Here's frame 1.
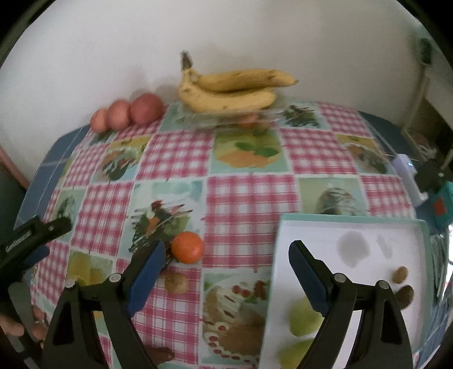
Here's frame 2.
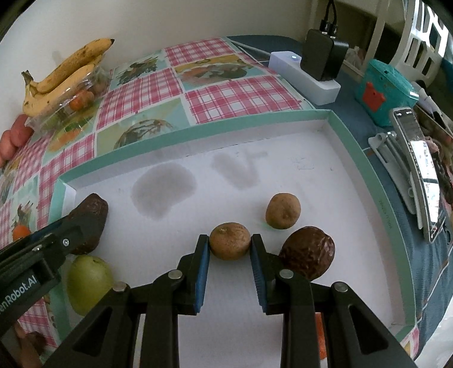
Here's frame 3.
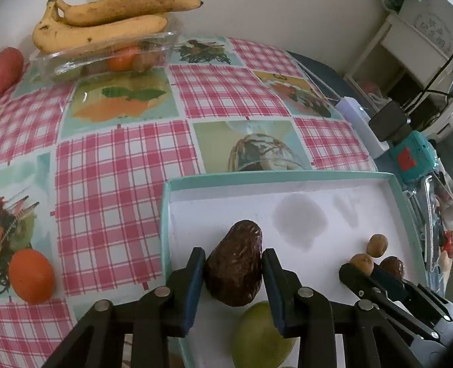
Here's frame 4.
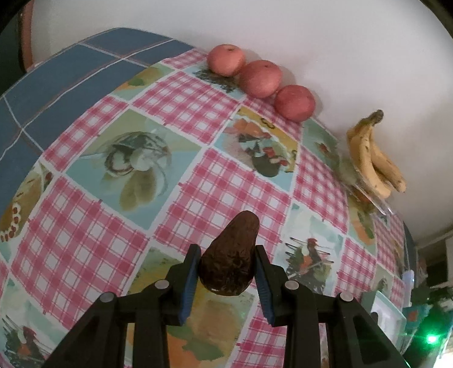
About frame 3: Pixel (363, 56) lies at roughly 389 mm from the camera.
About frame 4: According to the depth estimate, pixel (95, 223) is 136 mm from the camera.
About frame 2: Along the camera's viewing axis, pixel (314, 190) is 145 mm out.
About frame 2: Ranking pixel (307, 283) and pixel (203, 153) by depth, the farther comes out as pixel (203, 153).
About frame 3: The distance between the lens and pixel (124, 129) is 156 mm.
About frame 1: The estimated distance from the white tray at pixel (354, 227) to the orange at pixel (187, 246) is 213 mm.
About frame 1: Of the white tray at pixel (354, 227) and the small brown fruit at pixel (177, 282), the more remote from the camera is the white tray.
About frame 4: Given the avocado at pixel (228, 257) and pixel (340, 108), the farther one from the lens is pixel (340, 108).
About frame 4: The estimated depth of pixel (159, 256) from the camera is 147 mm.
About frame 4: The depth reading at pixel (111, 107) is 196 mm.
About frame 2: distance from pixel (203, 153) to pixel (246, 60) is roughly 214 mm
